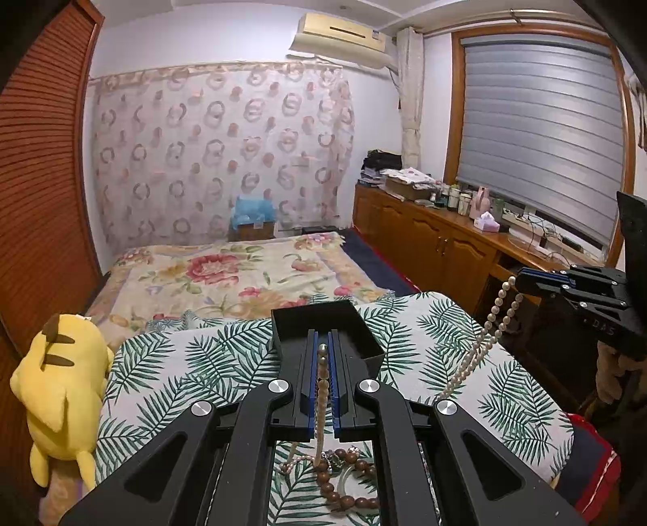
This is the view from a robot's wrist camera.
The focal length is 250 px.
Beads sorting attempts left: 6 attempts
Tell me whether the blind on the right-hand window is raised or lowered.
Lowered
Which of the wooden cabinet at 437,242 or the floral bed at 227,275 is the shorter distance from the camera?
The floral bed
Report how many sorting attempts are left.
6 attempts
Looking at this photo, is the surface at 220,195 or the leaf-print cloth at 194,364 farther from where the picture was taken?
The surface at 220,195
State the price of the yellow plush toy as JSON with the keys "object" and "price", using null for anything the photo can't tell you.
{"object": "yellow plush toy", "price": null}
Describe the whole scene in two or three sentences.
A bedroom is seen from above a black two-fingered gripper, with a leaf-print cloth spread out in front and a bed with floral bedding behind it. A yellow plush toy sits on the left, and beaded strands and a black box are near the gripper. Wooden cabinets run along the right under a window, and a patterned curtain hangs at the back.
